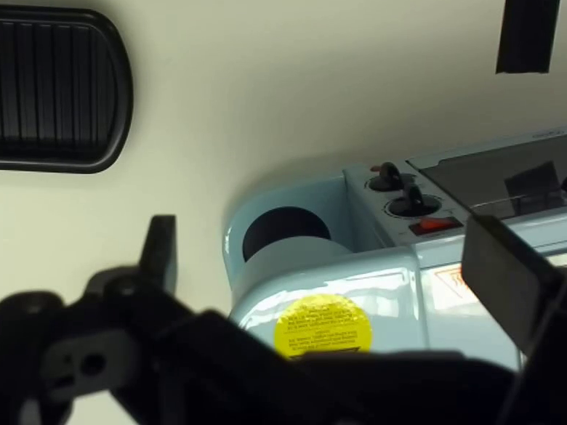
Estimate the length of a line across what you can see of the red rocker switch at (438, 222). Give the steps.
Physical span ~ 3.0 cm
Edges: (411, 229), (456, 219)
Apparent span = sqrt((456 - 411)**2 + (229 - 219)**2) = 46 px
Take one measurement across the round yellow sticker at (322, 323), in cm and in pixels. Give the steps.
Physical span ~ 6.2 cm
Edges: (274, 328), (368, 320)
Apparent span = sqrt((368 - 274)**2 + (328 - 320)**2) = 94 px
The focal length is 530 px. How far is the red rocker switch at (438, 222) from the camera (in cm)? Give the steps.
Depth = focal length * physical span / apparent span = 530 * 3.0 / 46 = 34.6 cm
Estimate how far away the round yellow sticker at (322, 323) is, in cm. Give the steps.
Depth = focal length * physical span / apparent span = 530 * 6.2 / 94 = 35.0 cm
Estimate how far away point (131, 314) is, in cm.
10.7
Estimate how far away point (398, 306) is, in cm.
35.0
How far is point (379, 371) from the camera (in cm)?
9.3
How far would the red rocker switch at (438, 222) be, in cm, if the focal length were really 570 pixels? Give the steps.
Depth = focal length * physical span / apparent span = 570 * 3.0 / 46 = 37.2 cm
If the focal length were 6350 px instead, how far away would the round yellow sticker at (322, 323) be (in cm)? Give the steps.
Depth = focal length * physical span / apparent span = 6350 * 6.2 / 94 = 418.8 cm
